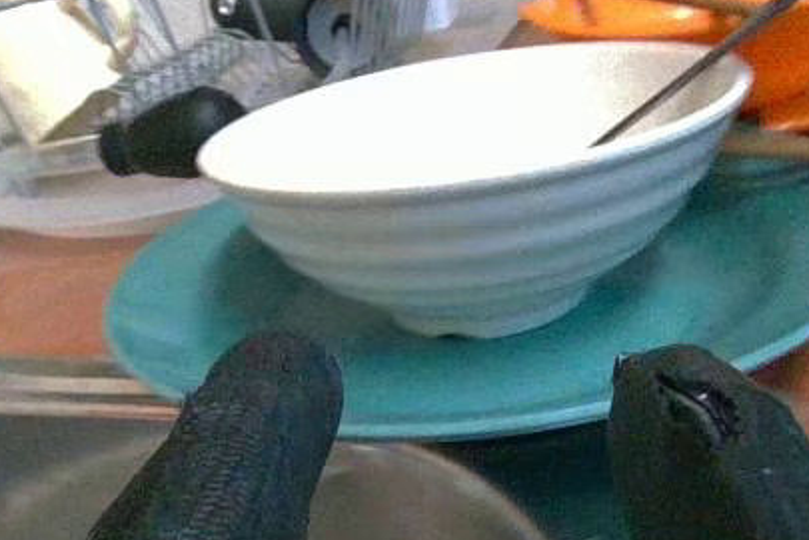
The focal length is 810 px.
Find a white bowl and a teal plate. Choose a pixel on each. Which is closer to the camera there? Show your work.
White bowl: at (440, 191), depth: about 17.4 cm
Teal plate: at (756, 271), depth: about 23.6 cm
Comparison: 17.4 < 23.6
Closer to the camera: white bowl
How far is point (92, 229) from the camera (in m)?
0.405
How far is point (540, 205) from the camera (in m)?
0.181
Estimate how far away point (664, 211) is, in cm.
20.8
